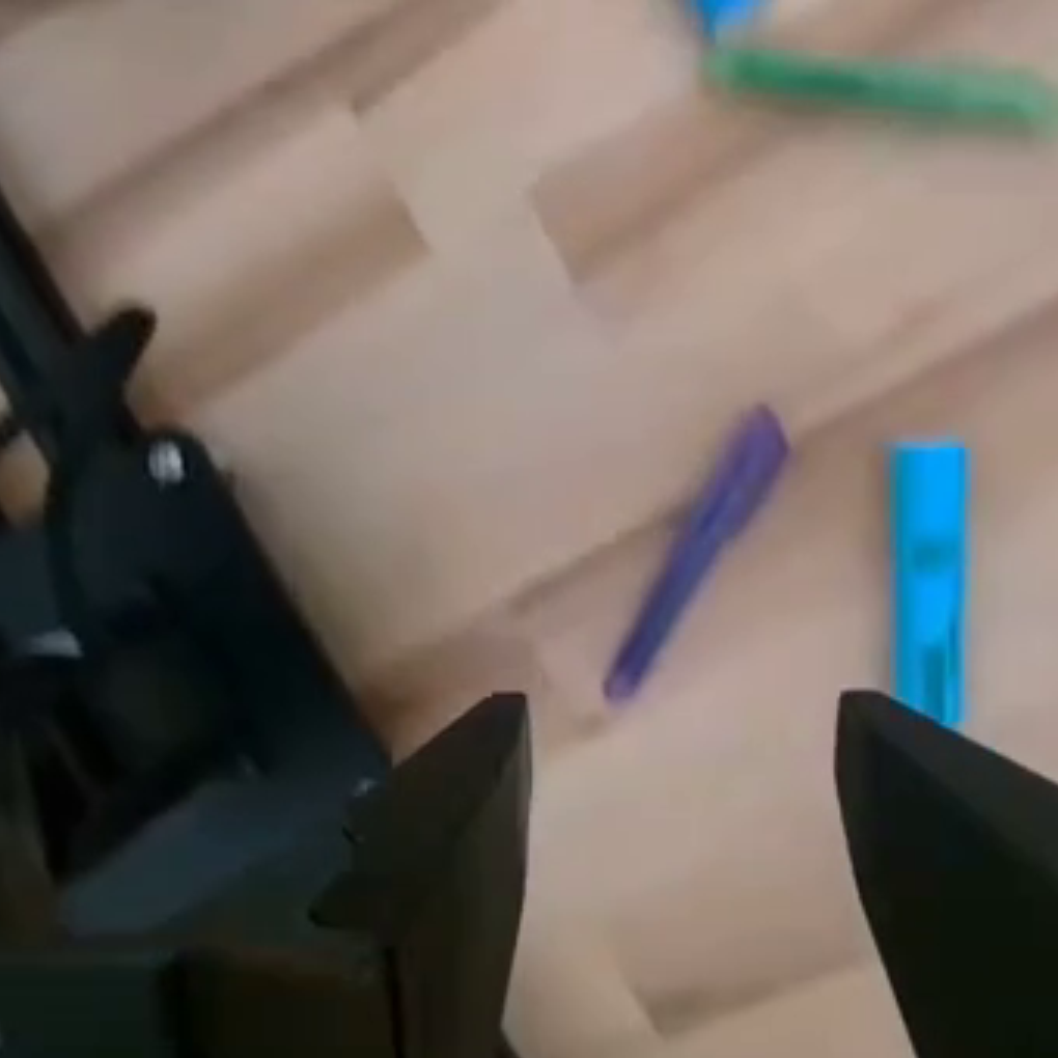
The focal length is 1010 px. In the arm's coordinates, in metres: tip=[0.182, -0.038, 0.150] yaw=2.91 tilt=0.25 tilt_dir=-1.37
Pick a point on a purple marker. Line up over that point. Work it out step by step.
Purple marker: pixel (754, 462)
Where the gripper would land: (705, 567)
Gap right in the image ≈ 0.012 m
Gap up in the image ≈ 0.027 m
Image right, in the arm's axes = (cos(yaw), sin(yaw)) = (cos(2.91), sin(2.91)) = (-0.973, 0.230)
Image up, in the arm's axes = (-sin(yaw), cos(yaw)) = (-0.230, -0.973)
Move = gap right × image right + gap up × image up = 0.012 × (-0.973, 0.230) + 0.027 × (-0.230, -0.973) = (-0.018, -0.024) m
New position = tip + move = (0.182, -0.038) + (-0.018, -0.024) = (0.164, -0.062) m
Length of the move = √((-0.018)² + (-0.024)²) = 0.030 m
Lined up before moving (within 0.02 m)? 0.030 ≥ 0.02, so no
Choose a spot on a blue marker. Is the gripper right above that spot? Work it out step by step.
Blue marker: pixel (925, 465)
Where the gripper would land: (705, 567)
Gap right in the image ≈ 0.053 m
Gap up in the image ≈ 0.027 m
Image right, in the arm's axes = (cos(yaw), sin(yaw)) = (cos(2.91), sin(2.91)) = (-0.973, 0.230)
Image up, in the arm's axes = (-sin(yaw), cos(yaw)) = (-0.230, -0.973)
Move = gap right × image right + gap up × image up = 0.053 × (-0.973, 0.230) + 0.027 × (-0.230, -0.973) = (-0.058, -0.014) m
New position = tip + move = (0.182, -0.038) + (-0.058, -0.014) = (0.124, -0.052) m
Length of the move = √((-0.058)² + (-0.014)²) = 0.060 m
Lined up (within 0.02 m)? 0.060 ≥ 0.02, so no
